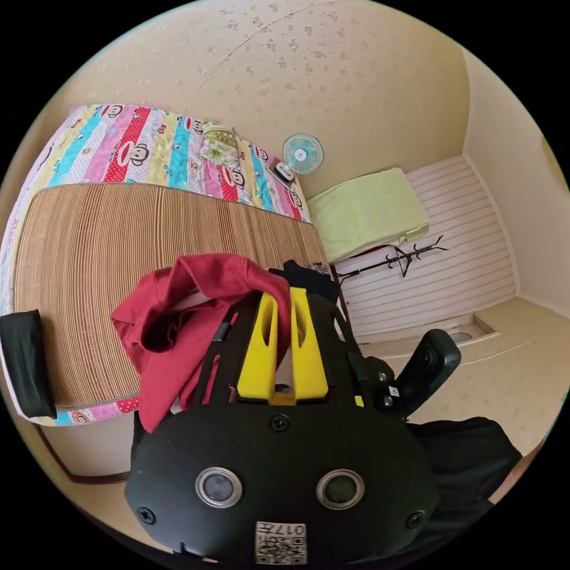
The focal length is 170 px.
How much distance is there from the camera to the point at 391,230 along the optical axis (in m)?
1.831

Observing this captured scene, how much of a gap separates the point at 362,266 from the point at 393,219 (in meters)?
0.853

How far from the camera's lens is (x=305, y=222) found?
1391 mm

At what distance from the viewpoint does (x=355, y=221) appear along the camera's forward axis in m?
2.000

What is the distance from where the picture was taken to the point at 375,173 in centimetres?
178.8

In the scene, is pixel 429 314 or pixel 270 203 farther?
pixel 429 314

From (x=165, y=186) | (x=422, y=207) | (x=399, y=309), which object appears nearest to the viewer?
(x=165, y=186)

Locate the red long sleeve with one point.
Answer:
[177, 309]

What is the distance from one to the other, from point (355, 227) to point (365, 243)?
0.797 ft

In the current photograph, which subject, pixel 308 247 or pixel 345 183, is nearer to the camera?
pixel 308 247

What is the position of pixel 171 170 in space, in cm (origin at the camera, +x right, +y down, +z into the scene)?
(-55.4, -56.3, 60.5)

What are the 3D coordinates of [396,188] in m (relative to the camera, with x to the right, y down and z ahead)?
(1.427, -1.256, 1.702)

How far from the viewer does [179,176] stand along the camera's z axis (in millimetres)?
636

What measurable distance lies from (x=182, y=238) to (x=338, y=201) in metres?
2.058

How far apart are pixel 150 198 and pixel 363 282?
2659 millimetres

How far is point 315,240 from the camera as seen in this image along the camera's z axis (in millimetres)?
1428

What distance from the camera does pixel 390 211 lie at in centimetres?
179.5

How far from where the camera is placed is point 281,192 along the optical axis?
50.13 inches
